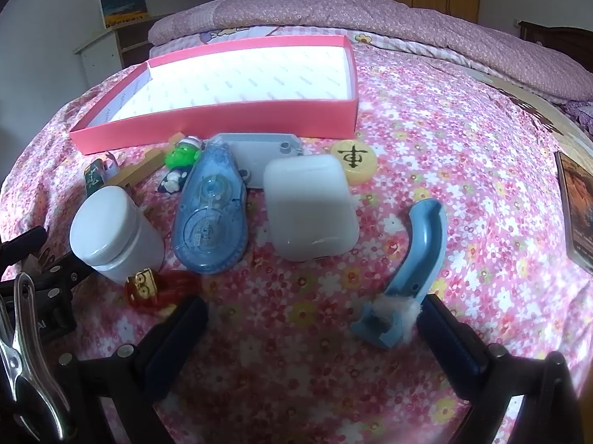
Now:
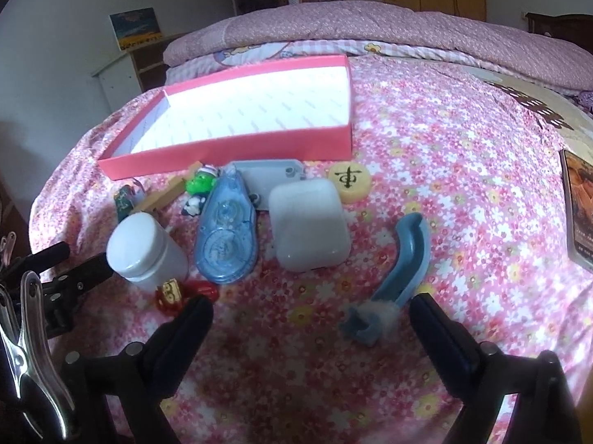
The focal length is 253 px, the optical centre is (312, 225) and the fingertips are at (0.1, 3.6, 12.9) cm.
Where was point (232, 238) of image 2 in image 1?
[219, 219]
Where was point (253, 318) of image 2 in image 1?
[244, 316]
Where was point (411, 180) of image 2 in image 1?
[417, 165]
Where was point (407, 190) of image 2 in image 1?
[413, 175]
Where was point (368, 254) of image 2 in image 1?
[376, 242]
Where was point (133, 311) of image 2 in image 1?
[101, 306]
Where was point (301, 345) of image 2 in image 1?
[304, 348]
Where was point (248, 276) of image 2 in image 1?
[236, 265]
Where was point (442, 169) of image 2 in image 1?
[448, 157]
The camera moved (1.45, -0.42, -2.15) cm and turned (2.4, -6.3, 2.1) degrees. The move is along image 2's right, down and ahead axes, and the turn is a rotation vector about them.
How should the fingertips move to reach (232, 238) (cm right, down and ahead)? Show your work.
In image 1: (219, 219)
Lens distortion: small
With the camera's turn undone = (219, 219) rotated by (-2.4, 6.3, -2.1) degrees = (249, 232)
Shift in x = 249 − 232 = 17 px
Pixels from centre = 249 − 312 = -63 px
Depth = (focal length × move right − pixels from centre × move ahead) ÷ shift = (253 × 1.45 − (-63) × (-2.15)) ÷ 17 = (366.85 − 135.45) ÷ 17 = 231.4 ÷ 17 = 13.6 cm
Right of the camera = (x − centre x) × depth ÷ focal length = (232 − 312) × 13.6 ÷ 253 = -4.3 cm
Down from the camera = (y − centre y) × depth ÷ focal length = (238 − 225) × 13.6 ÷ 253 = 0.7 cm
From the fingertips = (right, down, depth) − fingertips = (-4.3, 0.7, 13.6) − (0.1, 3.6, 12.9) = (-4.4, -2.9, 0.7) cm
Is that point where the fingertips would close? no
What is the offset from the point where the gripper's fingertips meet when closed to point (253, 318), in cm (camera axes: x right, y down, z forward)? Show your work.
In image 1: (244, 316)
Lens distortion: small
With the camera's turn undone = (244, 316) rotated by (-2.4, 6.3, -2.1) degrees = (276, 328)
Shift in x = 276 − 253 = 23 px
Pixels from centre = 276 − 312 = -36 px
Depth = (focal length × move right − pixels from centre × move ahead) ÷ shift = (253 × 1.45 − (-36) × (-2.15)) ÷ 23 = (366.85 − 77.4) ÷ 23 = 289.45 ÷ 23 = 12.6 cm
Right of the camera ≈ -3.2 cm
Down from the camera ≈ 5.0 cm
From the fingertips = (right, down, depth) − fingertips = (-3.2, 5.0, 12.6) − (0.1, 3.6, 12.9) = (-3.3, 1.4, -0.3) cm
Is that point where the fingertips would close? maybe
